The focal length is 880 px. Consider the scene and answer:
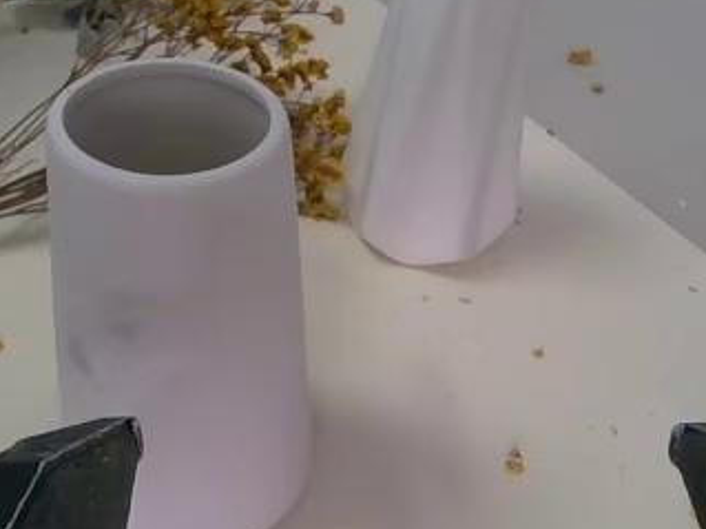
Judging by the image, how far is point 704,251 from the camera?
420 millimetres

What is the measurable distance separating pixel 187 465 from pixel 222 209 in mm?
79

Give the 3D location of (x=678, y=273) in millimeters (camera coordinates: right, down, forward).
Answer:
(147, 4, 405)

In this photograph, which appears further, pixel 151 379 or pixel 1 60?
pixel 1 60

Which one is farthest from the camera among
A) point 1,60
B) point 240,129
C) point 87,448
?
point 1,60

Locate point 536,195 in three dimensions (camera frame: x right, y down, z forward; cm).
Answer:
(8.9, -3.3, 43.9)

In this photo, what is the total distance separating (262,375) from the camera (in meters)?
0.232

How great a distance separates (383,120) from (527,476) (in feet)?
0.487

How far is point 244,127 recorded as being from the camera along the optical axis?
0.754 ft

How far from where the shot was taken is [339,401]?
0.324 meters

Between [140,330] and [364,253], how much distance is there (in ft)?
0.617

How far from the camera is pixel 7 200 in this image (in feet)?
1.200

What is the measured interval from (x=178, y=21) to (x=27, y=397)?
0.180 m

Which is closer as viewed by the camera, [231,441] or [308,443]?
[231,441]

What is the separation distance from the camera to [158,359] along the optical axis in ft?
0.710

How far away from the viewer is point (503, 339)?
0.360m

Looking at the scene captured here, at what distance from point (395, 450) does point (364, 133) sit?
135 mm

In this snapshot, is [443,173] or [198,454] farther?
[443,173]

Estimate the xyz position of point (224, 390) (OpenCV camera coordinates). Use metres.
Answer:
(-0.033, 0.032, 0.226)

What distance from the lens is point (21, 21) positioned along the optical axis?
0.513m

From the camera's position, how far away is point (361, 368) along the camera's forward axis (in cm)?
33.9

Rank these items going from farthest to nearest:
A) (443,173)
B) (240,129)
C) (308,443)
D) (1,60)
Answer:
(1,60) > (443,173) > (308,443) > (240,129)

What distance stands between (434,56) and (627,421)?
0.153 m
